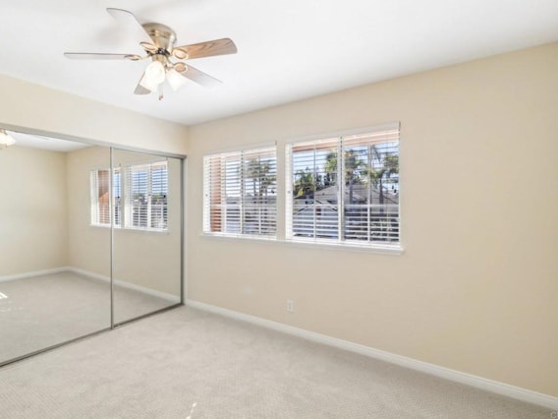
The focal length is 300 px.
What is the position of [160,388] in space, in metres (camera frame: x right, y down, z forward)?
(-0.92, 1.38, 2.32)

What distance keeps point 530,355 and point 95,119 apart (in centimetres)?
442

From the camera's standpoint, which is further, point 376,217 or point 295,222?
point 295,222

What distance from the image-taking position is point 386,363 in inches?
109

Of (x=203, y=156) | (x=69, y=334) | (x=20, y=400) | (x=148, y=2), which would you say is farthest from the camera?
(x=203, y=156)

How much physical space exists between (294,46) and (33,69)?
2186 mm

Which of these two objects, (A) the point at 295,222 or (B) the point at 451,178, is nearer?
(B) the point at 451,178

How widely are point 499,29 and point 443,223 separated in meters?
1.39

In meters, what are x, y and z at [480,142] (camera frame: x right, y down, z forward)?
(1.56, -0.52, 2.42)

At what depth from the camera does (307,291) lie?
10.6 feet

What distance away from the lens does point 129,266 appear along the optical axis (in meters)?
3.65

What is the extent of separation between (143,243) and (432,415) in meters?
3.40

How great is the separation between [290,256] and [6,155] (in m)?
2.86

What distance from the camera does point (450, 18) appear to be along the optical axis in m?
1.90

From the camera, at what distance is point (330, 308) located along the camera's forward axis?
10.2 ft

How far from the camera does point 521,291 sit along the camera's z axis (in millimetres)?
2287

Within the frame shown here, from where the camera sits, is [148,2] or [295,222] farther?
[295,222]

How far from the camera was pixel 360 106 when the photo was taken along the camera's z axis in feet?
9.65

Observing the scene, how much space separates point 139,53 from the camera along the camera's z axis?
2263 millimetres

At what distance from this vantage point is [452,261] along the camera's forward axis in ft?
8.27

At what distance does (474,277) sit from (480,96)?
1406mm

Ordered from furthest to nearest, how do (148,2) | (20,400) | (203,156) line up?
(203,156) → (20,400) → (148,2)

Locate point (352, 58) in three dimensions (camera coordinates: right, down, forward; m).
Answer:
(0.57, -1.18, 2.40)
